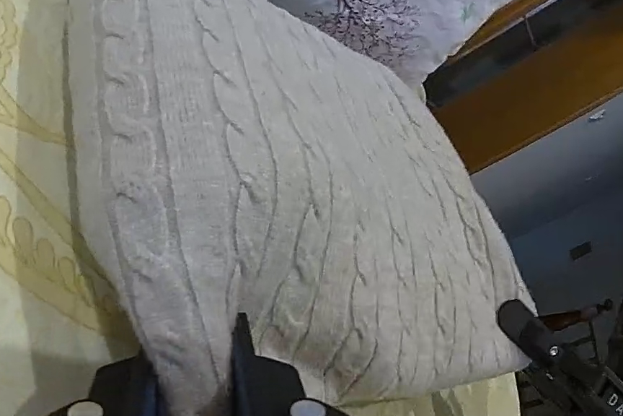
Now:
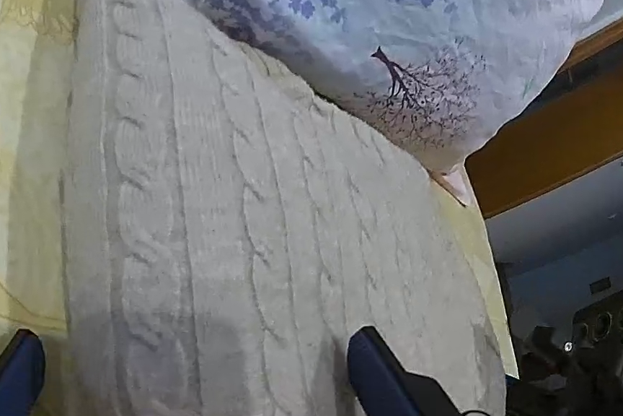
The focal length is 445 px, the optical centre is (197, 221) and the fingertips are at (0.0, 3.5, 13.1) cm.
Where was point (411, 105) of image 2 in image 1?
[357, 23]
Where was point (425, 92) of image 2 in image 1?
[367, 10]
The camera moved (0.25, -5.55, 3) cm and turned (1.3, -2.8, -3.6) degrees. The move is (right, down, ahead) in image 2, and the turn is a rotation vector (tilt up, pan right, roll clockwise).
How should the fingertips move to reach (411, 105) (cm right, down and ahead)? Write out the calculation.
In image 1: (357, 23)
Lens distortion: too large to triangulate
Depth ≈ 25.8 cm
Right of the camera ≈ 13.9 cm
Down from the camera ≈ -7.5 cm
From the fingertips = (right, down, depth) - fingertips = (13.9, -7.5, 25.8) - (0.0, 3.5, 13.1) = (13.9, -11.0, 12.7) cm
Is that point where the fingertips would close? no
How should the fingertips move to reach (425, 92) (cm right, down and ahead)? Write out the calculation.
In image 1: (367, 10)
Lens distortion: too large to triangulate
Depth ≈ 24.9 cm
Right of the camera ≈ 14.6 cm
Down from the camera ≈ -8.3 cm
From the fingertips = (right, down, depth) - fingertips = (14.6, -8.3, 24.9) - (0.0, 3.5, 13.1) = (14.6, -11.8, 11.8) cm
Is that point where the fingertips would close? no
